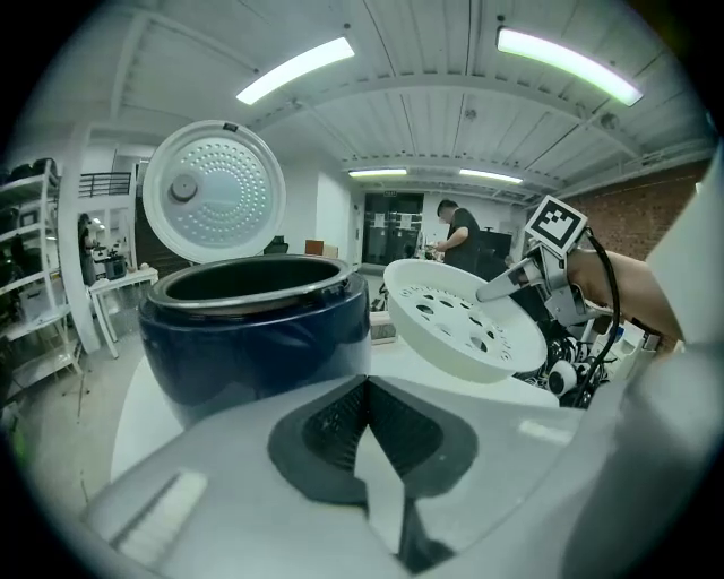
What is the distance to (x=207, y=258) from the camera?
0.728 ft

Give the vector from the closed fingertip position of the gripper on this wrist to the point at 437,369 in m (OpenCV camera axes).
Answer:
(0.158, 0.121, 0.241)

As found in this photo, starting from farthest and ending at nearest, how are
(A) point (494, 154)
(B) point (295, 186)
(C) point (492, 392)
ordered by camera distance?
(B) point (295, 186), (A) point (494, 154), (C) point (492, 392)

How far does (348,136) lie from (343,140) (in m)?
0.182

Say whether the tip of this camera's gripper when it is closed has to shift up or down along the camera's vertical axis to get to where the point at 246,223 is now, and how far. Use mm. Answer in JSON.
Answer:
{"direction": "up", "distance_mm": 187}

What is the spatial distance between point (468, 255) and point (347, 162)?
3.494 m

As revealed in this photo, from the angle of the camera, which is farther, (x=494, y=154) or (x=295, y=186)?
(x=295, y=186)

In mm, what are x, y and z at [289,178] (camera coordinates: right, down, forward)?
(-1614, -2469, 3115)

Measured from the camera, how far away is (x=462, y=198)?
403.5 cm

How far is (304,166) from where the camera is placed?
2.951 m

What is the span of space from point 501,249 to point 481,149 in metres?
2.702

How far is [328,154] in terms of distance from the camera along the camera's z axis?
2.983 meters

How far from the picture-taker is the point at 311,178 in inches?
117.17

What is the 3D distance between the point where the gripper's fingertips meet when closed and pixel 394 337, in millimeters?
354

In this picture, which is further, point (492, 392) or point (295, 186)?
point (295, 186)

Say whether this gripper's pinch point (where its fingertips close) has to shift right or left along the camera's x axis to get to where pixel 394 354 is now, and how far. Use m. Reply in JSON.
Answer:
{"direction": "right", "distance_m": 0.066}

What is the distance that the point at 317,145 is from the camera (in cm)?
258.9

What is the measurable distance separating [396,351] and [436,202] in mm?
5203

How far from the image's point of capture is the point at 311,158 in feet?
9.406

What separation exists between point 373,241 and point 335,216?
1888 millimetres

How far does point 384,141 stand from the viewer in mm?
2465

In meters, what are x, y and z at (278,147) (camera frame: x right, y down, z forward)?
(-1.639, -2.797, 2.508)

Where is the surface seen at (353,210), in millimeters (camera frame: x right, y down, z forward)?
(-293, -2294, 4532)

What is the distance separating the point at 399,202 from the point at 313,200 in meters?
2.811

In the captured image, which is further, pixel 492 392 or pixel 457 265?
pixel 457 265

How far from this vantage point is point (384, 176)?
12.440ft

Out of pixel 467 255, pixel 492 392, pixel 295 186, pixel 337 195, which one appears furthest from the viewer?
pixel 337 195
